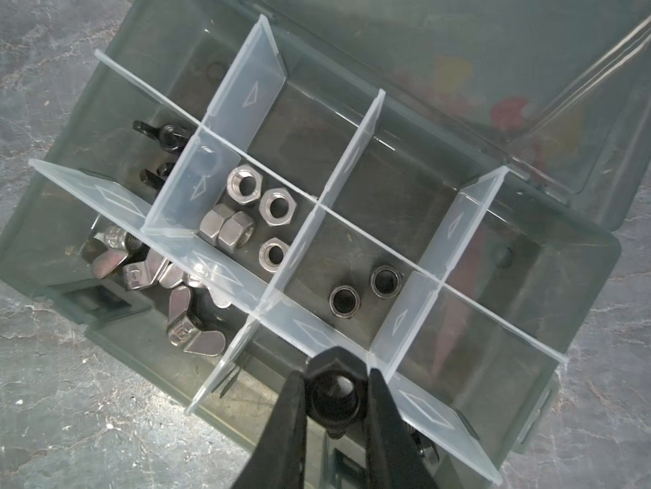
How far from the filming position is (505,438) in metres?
0.145

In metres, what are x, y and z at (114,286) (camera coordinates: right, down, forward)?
(-0.145, 0.026, 0.196)

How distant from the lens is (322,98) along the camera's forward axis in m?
0.192

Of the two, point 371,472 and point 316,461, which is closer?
point 371,472

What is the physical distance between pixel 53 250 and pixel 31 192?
0.045 m

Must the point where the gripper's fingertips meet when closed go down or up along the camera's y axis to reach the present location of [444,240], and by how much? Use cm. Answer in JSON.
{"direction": "up", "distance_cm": 5.0}

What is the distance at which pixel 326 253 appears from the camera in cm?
19.7

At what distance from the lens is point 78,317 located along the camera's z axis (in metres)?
0.161

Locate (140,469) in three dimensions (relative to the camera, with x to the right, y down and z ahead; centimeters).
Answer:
(-13.4, 15.2, 21.0)

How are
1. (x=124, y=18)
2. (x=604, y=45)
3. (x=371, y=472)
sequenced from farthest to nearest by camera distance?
(x=124, y=18), (x=604, y=45), (x=371, y=472)

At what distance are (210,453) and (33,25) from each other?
1.088ft

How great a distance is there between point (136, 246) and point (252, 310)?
0.113 m

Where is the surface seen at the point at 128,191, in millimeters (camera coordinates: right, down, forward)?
(-141, -36, 202)

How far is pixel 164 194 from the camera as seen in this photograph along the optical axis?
0.147 metres

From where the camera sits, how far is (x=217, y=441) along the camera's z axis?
20.5cm

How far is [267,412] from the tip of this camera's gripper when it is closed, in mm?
117

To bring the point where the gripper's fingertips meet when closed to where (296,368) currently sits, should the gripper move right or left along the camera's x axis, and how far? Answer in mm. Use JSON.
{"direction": "left", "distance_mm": 25}

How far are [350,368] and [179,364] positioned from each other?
13.9cm

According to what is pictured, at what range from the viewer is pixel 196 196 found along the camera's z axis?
0.176 meters

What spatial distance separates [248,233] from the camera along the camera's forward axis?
0.194 m

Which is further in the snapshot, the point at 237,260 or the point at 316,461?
the point at 237,260

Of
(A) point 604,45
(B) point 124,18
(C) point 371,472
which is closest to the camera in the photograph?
(C) point 371,472

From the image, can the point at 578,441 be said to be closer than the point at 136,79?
No

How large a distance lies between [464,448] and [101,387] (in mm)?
248

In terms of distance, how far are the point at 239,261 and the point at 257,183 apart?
0.053m

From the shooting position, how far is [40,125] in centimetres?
21.6

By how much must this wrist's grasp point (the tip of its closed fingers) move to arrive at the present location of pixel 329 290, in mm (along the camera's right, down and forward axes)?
(-1, -18, 101)
